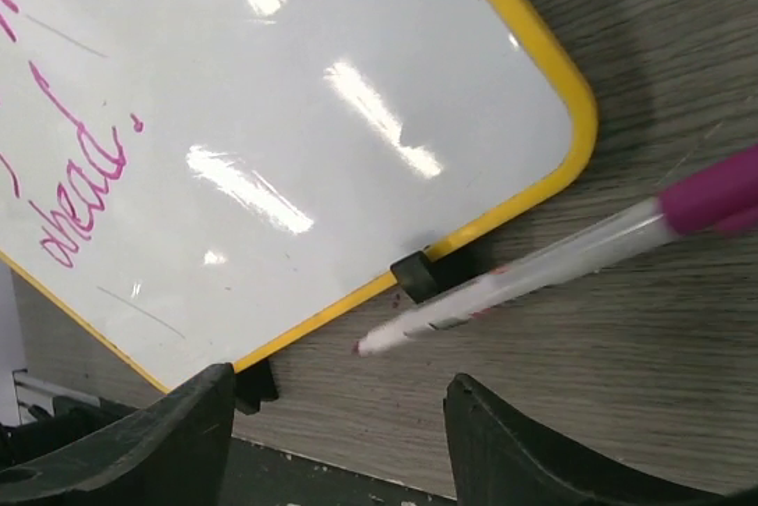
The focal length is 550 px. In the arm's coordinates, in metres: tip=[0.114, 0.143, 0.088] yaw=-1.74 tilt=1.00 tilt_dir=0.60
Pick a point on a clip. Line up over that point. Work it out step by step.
Clip: at (422, 275)
Where the gripper would land: (494, 337)
Gap right in the picture ≈ -0.007 m
Gap up in the picture ≈ 0.025 m
Picture right, in the arm's axes = (cos(yaw), sin(yaw)) = (cos(-1.74), sin(-1.74)) = (-0.168, -0.986)
Picture up, in the arm's axes = (-sin(yaw), cos(yaw)) = (0.986, -0.168)
Move = gap right × picture right + gap up × picture up = -0.007 × (-0.168, -0.986) + 0.025 × (0.986, -0.168) = (0.026, 0.003) m
Goal = tip + move = (0.114, 0.143) + (0.026, 0.003) = (0.140, 0.146) m
Length of the move = √(0.026² + 0.003²) = 0.026 m
Lined up to begin with (within 0.02 m)? 0.026 ≥ 0.02, so no
